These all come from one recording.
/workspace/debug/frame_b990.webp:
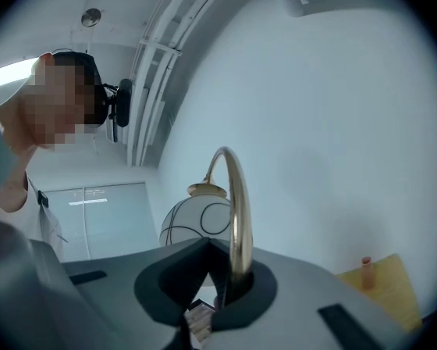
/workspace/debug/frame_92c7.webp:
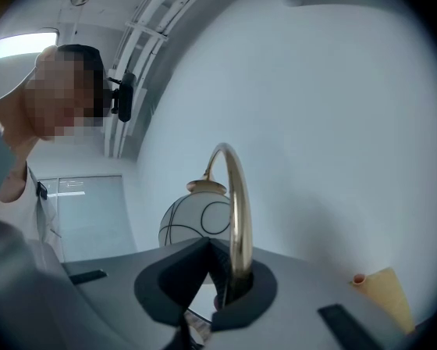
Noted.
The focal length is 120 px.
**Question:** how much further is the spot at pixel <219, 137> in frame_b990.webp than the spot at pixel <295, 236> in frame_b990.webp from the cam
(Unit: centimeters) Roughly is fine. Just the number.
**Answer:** 37

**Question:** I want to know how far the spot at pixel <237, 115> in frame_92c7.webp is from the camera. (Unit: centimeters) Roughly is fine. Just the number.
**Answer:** 56

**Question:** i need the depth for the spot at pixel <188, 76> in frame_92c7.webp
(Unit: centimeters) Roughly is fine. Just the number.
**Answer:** 82

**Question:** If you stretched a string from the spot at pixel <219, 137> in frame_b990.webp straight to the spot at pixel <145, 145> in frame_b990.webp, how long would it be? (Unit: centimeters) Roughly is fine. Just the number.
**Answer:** 150

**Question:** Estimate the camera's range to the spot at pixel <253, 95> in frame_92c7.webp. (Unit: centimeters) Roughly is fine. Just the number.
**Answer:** 50

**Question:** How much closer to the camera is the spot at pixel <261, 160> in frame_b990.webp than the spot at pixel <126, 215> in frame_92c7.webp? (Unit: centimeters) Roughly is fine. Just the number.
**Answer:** 84

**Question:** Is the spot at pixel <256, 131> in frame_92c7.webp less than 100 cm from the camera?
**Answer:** Yes.

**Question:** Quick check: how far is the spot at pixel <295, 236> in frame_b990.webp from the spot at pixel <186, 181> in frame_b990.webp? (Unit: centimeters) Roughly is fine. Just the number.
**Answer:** 111

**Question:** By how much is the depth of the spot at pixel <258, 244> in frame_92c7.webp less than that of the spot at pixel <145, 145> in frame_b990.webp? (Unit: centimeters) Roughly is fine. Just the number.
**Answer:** 123

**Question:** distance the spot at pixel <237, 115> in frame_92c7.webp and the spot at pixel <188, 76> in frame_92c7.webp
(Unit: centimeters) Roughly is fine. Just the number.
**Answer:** 70

